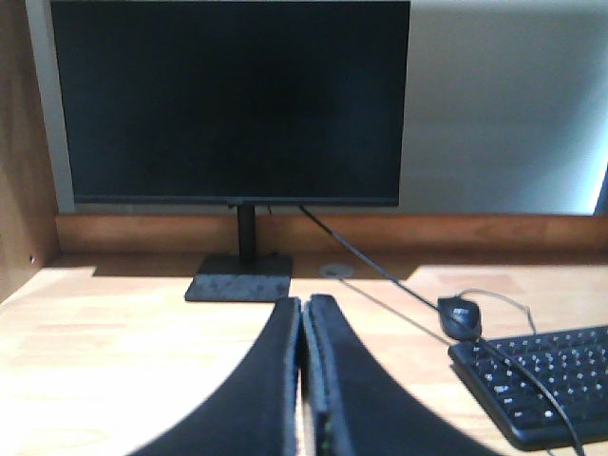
the surface at (332,400) z-depth: 72 millimeters
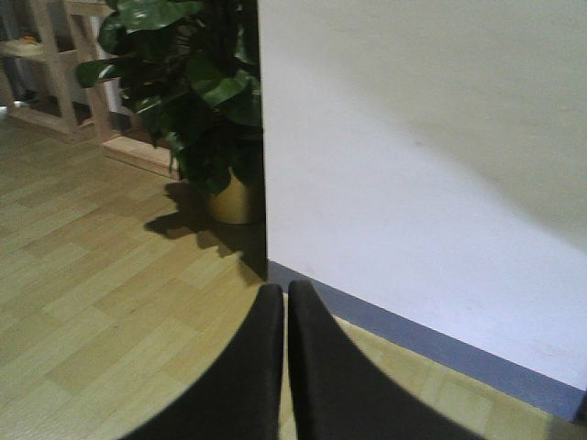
the surface at (199,56) z-depth: 1345 millimeters
